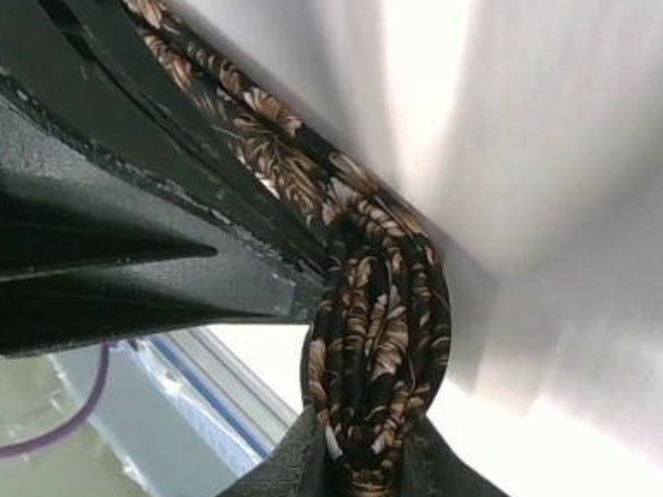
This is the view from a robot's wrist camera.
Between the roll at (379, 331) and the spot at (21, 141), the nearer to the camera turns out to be the spot at (21, 141).
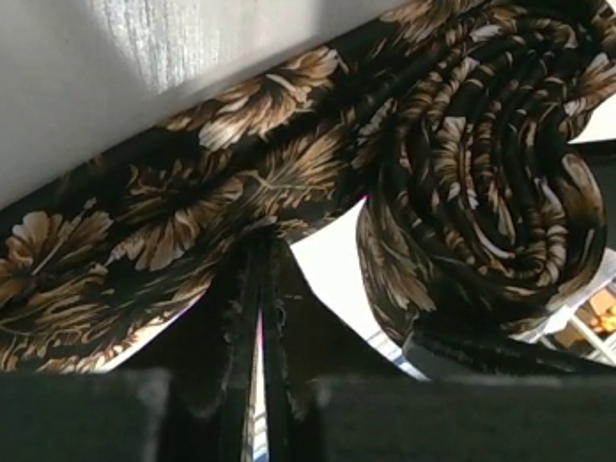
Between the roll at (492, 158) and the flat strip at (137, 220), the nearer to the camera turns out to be the flat strip.
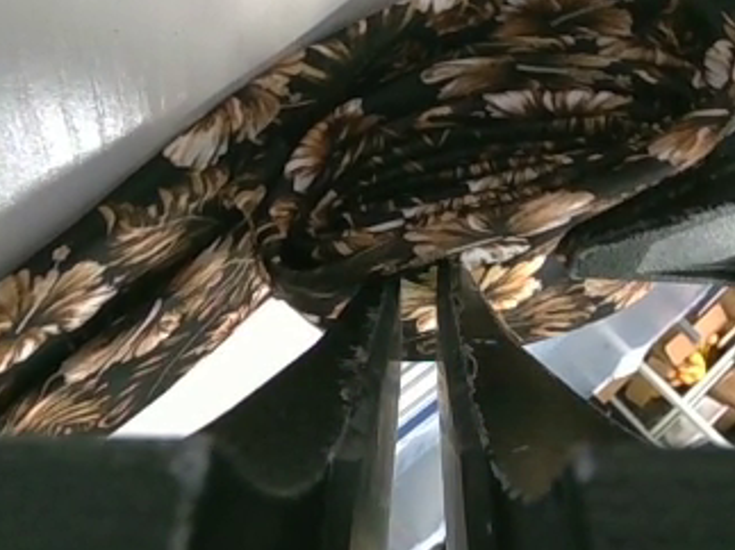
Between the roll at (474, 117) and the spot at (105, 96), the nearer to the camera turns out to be the spot at (105, 96).
